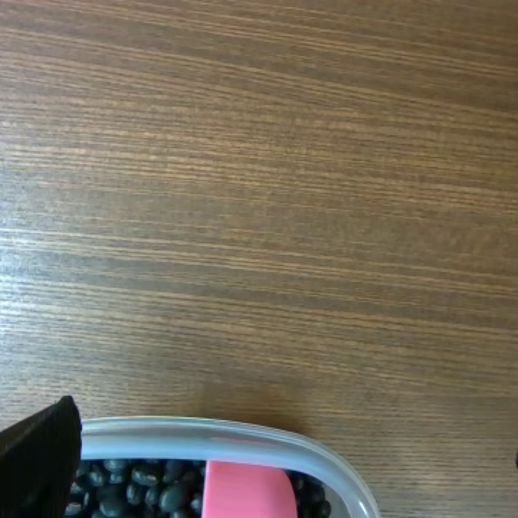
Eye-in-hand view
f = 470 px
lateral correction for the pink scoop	left
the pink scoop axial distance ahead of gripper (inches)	1.9
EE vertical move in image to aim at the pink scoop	down
